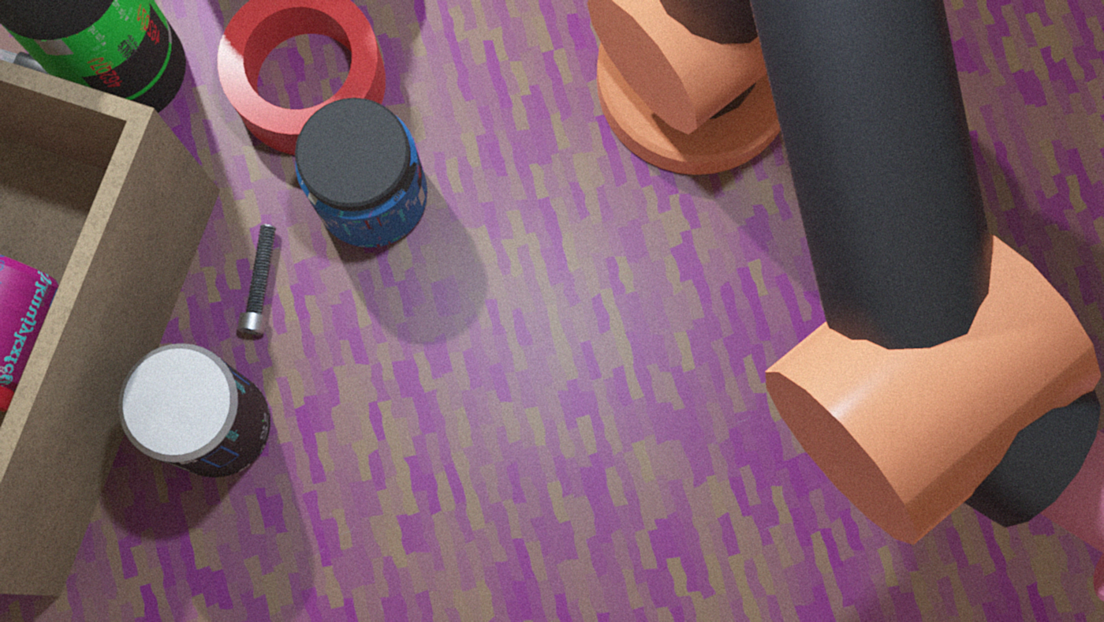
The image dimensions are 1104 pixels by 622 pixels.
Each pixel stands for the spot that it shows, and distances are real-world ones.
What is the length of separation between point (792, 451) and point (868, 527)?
0.235 ft

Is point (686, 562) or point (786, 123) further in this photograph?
point (686, 562)

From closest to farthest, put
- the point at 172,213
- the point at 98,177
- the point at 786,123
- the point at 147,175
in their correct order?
the point at 786,123
the point at 147,175
the point at 172,213
the point at 98,177

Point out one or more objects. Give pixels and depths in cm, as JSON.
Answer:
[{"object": "bolt", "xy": [258, 284], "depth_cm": 100.4}, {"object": "can", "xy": [194, 411], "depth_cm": 88.8}]

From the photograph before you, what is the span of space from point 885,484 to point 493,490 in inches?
14.91

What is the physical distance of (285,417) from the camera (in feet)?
3.27

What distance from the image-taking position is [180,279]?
101.0 cm

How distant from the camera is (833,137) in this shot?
63.8 centimetres

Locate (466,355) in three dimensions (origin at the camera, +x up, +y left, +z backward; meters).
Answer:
(-0.031, 0.060, -1.005)

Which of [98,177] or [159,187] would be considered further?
[98,177]

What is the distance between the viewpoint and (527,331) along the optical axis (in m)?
1.01

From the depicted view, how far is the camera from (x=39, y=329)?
37.94 inches

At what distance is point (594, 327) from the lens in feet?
3.31

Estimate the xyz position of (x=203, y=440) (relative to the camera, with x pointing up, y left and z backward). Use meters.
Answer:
(-0.080, 0.213, -0.884)

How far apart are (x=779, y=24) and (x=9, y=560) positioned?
560 mm

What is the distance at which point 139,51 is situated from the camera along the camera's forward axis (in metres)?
0.96

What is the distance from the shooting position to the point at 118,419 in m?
0.98

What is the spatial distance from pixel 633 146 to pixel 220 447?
0.35 metres
